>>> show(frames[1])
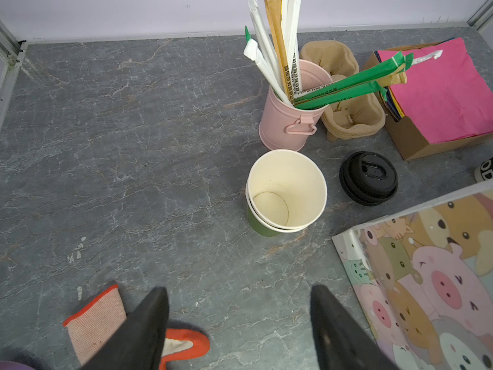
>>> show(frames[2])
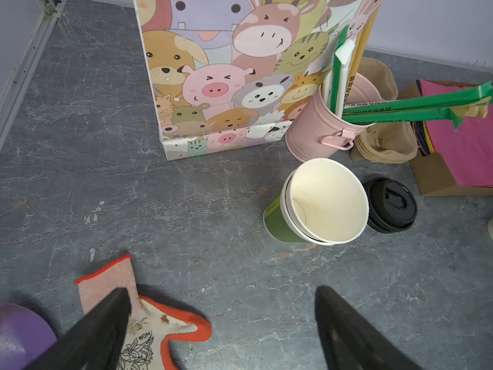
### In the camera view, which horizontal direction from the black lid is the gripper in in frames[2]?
Left.

